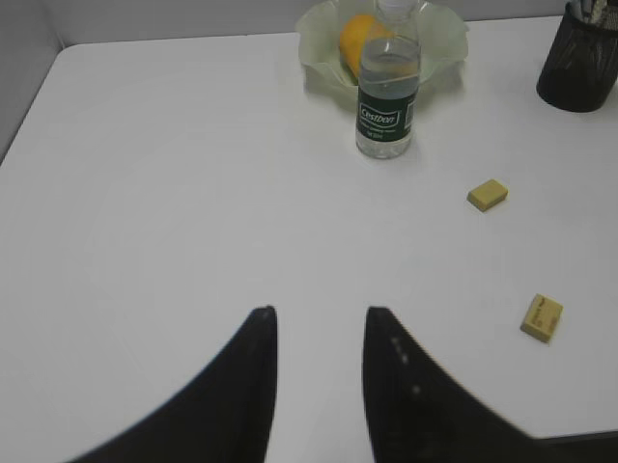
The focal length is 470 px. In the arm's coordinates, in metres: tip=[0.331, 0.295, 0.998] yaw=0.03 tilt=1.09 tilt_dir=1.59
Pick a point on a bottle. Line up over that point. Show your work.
Bottle: pixel (389, 74)
Going straight down, the gripper lands: below the picture
Gap right in the picture ≈ 0.072 m
Gap up in the picture ≈ 0.327 m
Picture right, in the arm's axes = (cos(yaw), sin(yaw)) = (cos(0.03), sin(0.03)) = (1.000, 0.030)
Picture up, in the arm's axes = (-sin(yaw), cos(yaw)) = (-0.030, 1.000)
Move = gap right × picture right + gap up × picture up = 0.072 × (1.000, 0.030) + 0.327 × (-0.030, 1.000) = (0.062, 0.329) m
Goal = tip + move = (0.331, 0.295) + (0.062, 0.329) = (0.393, 0.624) m
Length of the move = √(0.062² + 0.329²) = 0.335 m
Lined up before moving (within 0.02 m)? 0.335 ≥ 0.02, so no
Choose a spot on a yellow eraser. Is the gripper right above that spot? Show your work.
Yellow eraser: pixel (542, 318)
Going straight down, the gripper lands: below the picture
Gap right in the picture ≈ 0.178 m
Gap up in the picture ≈ 0.126 m
Picture right, in the arm's axes = (cos(yaw), sin(yaw)) = (cos(0.03), sin(0.03)) = (1.000, 0.030)
Picture up, in the arm's axes = (-sin(yaw), cos(yaw)) = (-0.030, 1.000)
Move = gap right × picture right + gap up × picture up = 0.178 × (1.000, 0.030) + 0.126 × (-0.030, 1.000) = (0.174, 0.131) m
Goal = tip + move = (0.331, 0.295) + (0.174, 0.131) = (0.505, 0.426) m
Length of the move = √(0.174² + 0.131²) = 0.218 m
Lined up (within 0.02 m)? 0.218 ≥ 0.02, so no
